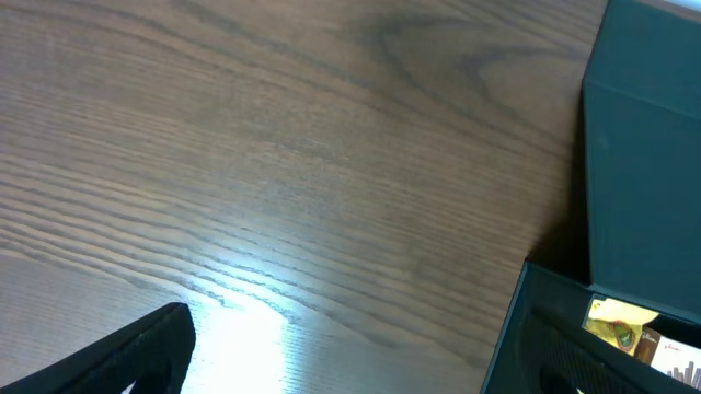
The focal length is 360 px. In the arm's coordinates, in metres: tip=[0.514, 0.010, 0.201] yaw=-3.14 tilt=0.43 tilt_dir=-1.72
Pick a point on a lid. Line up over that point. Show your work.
Lid: pixel (643, 69)
Going straight down, the gripper lands at: (334, 230)
Error right in the picture ≈ 0.266 m
Error up in the picture ≈ 0.143 m
Picture right, in the arm's axes = (cos(yaw), sin(yaw)) = (cos(-3.14), sin(-3.14)) = (-1.000, -0.002)
Picture up, in the arm's axes = (-sin(yaw), cos(yaw)) = (0.002, -1.000)
Move = error right · picture right + error up · picture up = 0.266 · (-1.000, -0.002) + 0.143 · (0.002, -1.000) = (-0.266, -0.144) m
Goal = tip + move = (0.514, 0.010) + (-0.266, -0.144) = (0.248, -0.134) m
Length of the move = √((-0.266)² + (-0.144)²) = 0.302 m
Lined up already (within 0.02 m)? 0.302 ≥ 0.02, so no
